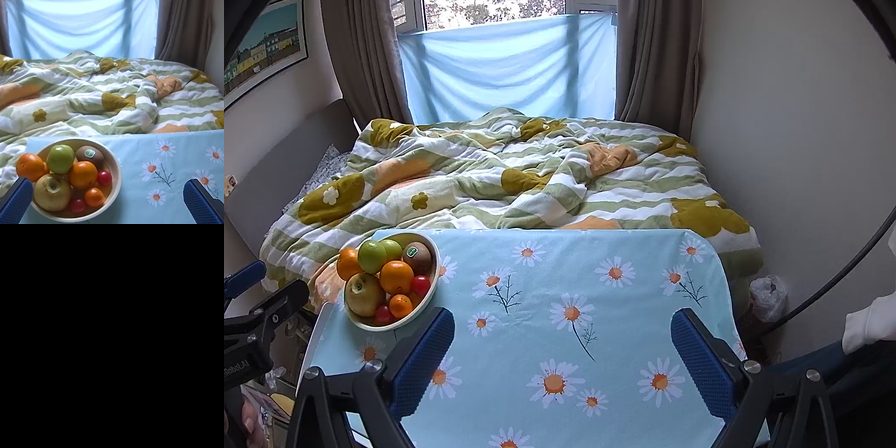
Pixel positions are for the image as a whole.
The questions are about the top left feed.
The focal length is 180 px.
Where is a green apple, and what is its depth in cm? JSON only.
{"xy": [60, 159], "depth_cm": 31.0}
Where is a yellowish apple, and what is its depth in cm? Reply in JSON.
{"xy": [52, 191], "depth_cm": 27.9}
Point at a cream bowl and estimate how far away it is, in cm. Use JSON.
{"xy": [115, 182], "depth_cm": 34.3}
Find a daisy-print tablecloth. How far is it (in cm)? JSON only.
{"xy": [168, 211], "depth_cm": 31.5}
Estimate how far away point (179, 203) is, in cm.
32.7
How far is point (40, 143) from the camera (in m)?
0.446
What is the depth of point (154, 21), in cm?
135.0
